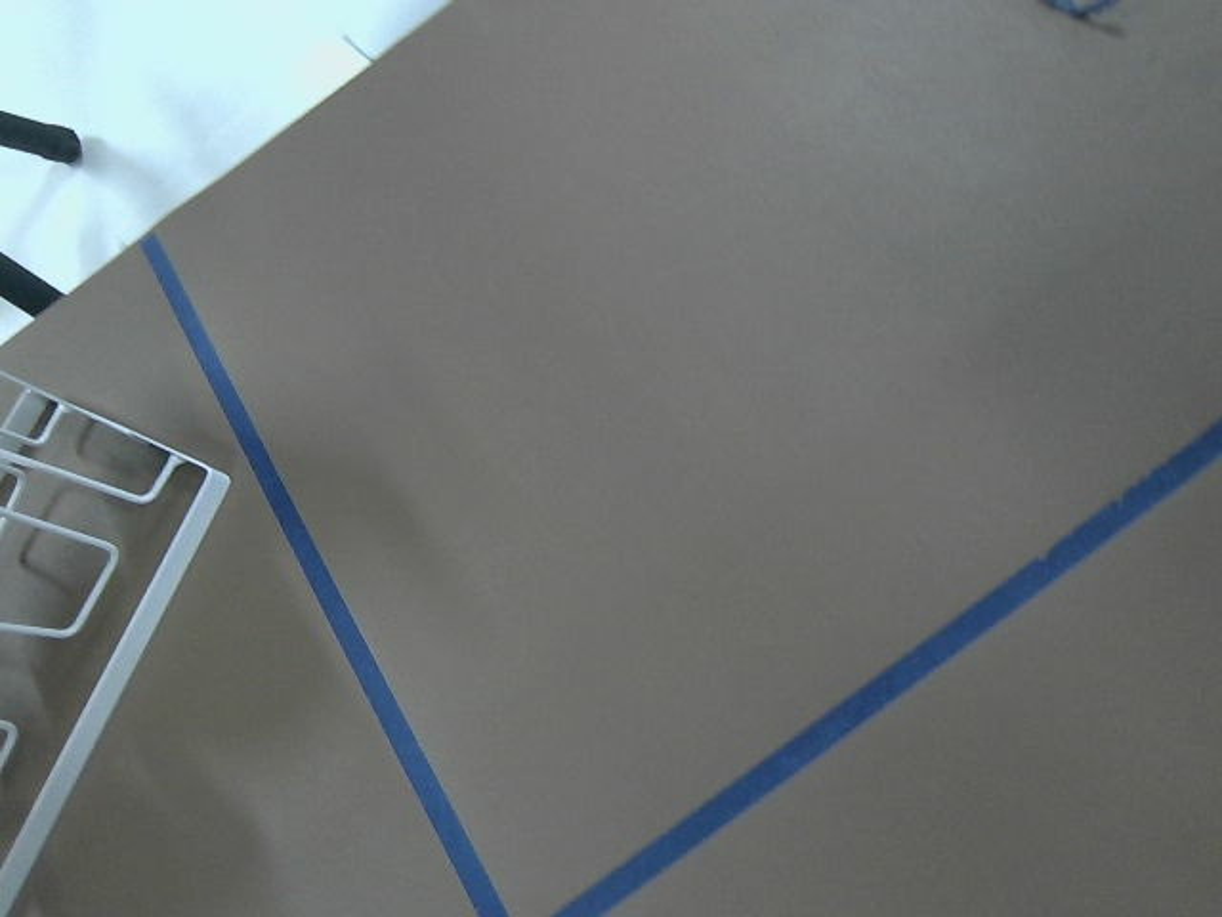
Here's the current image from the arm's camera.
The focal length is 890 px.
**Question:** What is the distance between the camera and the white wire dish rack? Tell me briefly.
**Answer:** In this image, the depth of the white wire dish rack is roughly 16.4 in.

